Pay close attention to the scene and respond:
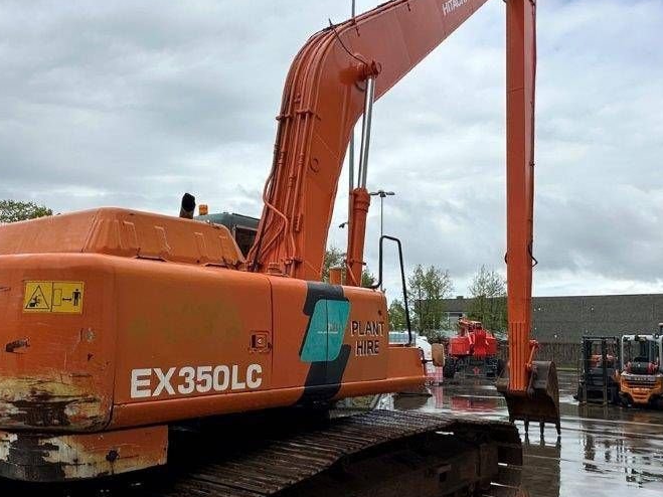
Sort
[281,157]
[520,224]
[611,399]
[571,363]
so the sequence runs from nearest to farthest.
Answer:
[281,157] < [520,224] < [611,399] < [571,363]

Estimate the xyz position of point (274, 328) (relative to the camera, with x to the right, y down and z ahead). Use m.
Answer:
(-0.36, 0.50, 4.47)

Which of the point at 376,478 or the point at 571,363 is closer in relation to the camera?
the point at 376,478

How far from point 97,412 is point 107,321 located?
455mm

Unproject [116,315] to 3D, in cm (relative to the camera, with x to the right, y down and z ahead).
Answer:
(-109, 34, 357)

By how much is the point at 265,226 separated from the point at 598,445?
7.67m

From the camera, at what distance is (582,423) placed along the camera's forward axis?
13.6 metres

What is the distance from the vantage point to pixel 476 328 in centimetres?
2682

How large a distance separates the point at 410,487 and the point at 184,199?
295 centimetres

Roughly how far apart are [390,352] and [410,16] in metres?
3.54

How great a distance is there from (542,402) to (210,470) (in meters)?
6.06

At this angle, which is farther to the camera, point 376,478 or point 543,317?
point 543,317

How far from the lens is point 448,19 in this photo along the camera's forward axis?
26.4 feet

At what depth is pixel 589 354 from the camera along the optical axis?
18.1m

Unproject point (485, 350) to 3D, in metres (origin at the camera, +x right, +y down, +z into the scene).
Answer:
(5.55, 3.70, 26.04)

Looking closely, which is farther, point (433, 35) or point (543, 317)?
point (543, 317)

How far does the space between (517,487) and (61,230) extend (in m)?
5.62

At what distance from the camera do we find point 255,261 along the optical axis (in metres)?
5.49

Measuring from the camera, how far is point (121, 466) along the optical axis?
12.0ft

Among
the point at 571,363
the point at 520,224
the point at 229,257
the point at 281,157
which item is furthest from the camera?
the point at 571,363

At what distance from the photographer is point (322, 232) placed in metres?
5.87

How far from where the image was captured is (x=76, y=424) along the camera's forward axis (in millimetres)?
3426

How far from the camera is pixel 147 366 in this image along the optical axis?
3.70 metres
